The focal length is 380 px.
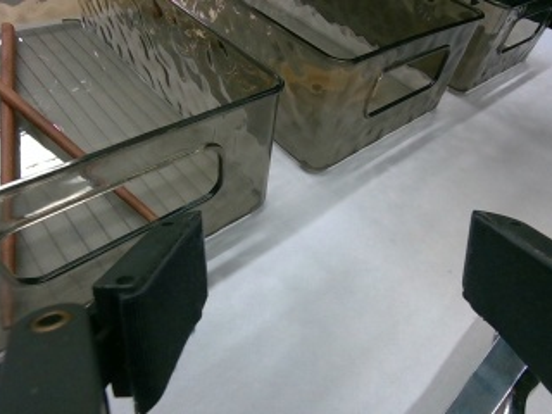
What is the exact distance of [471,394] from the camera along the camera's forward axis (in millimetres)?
150

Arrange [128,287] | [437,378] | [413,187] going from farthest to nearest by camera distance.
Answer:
1. [413,187]
2. [437,378]
3. [128,287]

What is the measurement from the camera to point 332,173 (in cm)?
23.8

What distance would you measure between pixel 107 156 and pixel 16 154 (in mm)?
132

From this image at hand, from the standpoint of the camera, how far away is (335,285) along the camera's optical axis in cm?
18.5

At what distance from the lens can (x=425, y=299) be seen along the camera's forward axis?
183 mm

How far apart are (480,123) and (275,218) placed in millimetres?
205

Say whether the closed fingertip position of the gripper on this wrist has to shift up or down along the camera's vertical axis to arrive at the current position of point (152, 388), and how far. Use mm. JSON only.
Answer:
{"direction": "down", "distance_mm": 26}

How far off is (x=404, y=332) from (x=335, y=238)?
0.06 meters

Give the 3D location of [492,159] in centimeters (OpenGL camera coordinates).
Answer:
(16.1, 3.5, -26.6)

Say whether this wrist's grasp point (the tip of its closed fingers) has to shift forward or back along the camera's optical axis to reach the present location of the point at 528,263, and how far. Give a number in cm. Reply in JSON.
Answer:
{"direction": "back", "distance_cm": 4.2}

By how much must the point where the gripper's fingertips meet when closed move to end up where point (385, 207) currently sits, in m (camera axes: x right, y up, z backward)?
(0.048, 0.007, -0.110)

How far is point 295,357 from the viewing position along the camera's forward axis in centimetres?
16.0

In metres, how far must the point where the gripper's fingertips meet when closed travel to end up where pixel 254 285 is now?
0.08

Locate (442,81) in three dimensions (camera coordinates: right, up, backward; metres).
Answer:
(0.124, 0.093, -0.270)

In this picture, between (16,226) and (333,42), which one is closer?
(16,226)

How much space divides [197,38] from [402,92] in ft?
0.60

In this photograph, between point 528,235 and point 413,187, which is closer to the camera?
point 528,235

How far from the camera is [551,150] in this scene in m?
0.28

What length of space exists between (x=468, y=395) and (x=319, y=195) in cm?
12.6

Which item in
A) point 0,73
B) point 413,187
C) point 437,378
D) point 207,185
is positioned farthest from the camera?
point 0,73

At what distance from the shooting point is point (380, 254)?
0.20 metres

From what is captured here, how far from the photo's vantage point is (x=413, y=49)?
210mm

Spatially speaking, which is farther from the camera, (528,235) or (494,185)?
(494,185)

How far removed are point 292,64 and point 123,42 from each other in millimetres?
149

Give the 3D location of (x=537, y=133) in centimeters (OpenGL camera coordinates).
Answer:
(22.0, 6.2, -29.7)

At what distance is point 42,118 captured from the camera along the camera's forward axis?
0.737 ft
